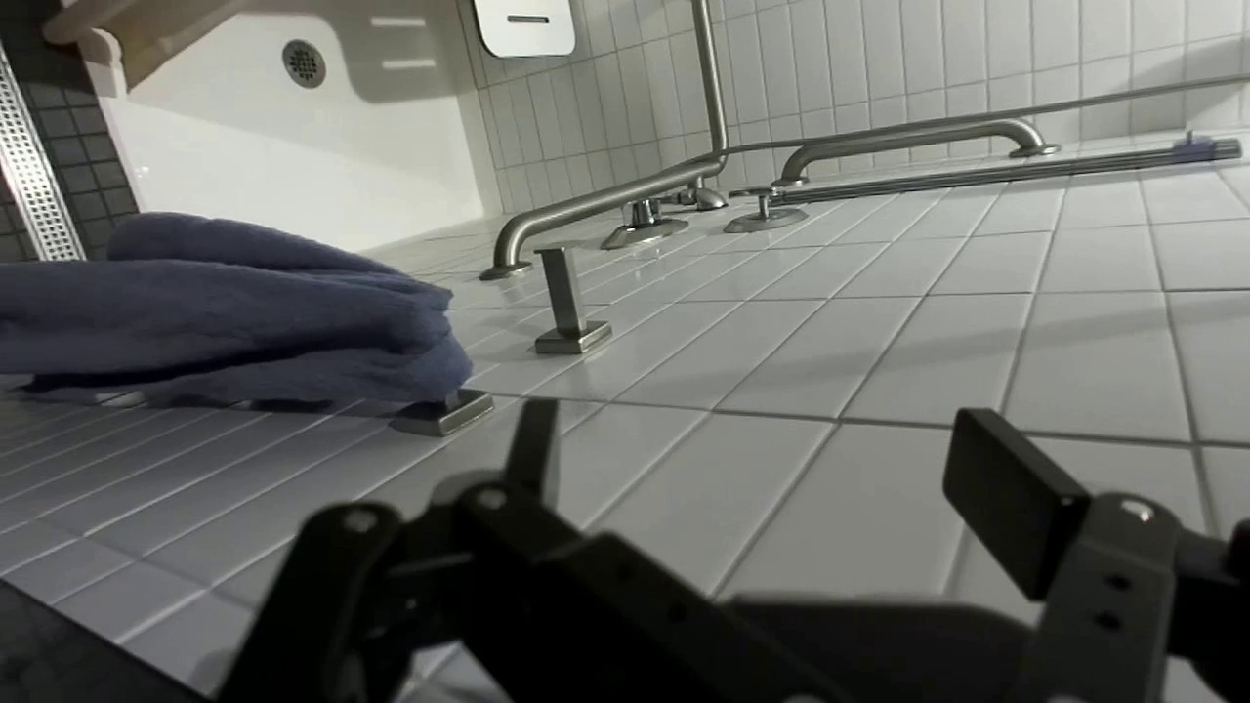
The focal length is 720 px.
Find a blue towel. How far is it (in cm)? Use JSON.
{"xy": [234, 304], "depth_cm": 51.2}
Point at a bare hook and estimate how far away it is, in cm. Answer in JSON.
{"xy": [566, 293], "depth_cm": 55.2}
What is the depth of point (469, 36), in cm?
191.8
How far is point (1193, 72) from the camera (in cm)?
110.4
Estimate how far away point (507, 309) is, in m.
0.775
